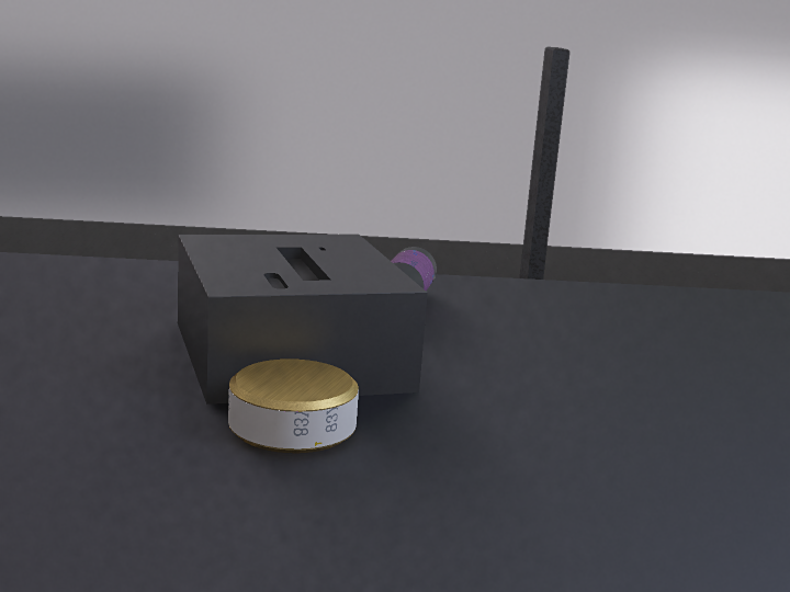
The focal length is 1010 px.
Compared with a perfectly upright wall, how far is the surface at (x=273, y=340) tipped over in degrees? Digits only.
0
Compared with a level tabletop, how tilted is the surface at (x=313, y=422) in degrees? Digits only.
90
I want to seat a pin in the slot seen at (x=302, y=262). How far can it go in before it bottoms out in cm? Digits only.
1.0
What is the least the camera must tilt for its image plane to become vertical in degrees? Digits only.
16
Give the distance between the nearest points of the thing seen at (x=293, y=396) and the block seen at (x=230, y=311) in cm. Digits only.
0.6
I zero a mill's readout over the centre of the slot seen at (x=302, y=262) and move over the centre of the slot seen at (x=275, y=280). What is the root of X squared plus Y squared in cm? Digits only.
5.7
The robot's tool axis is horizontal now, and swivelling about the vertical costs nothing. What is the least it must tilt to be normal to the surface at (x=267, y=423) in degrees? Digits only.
0
